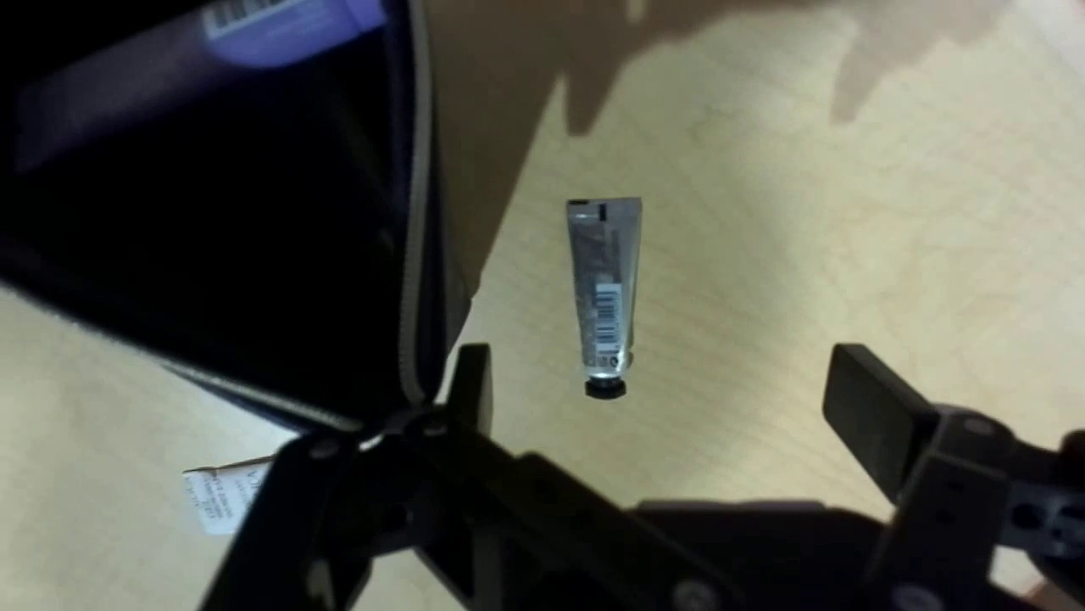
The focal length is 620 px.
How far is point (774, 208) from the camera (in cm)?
24.9
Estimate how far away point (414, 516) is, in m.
0.115
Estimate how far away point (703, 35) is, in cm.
22.5
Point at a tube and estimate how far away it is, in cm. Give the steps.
Position in the image: (607, 289)
Opposite edges: (603, 198), (603, 399)
Size in pixels = 399 - 198 = 201 px
True size ~ 8.2 cm
Depth = focal length * true size / size in pixels = 620 * 8.2 / 201 = 25.3 cm
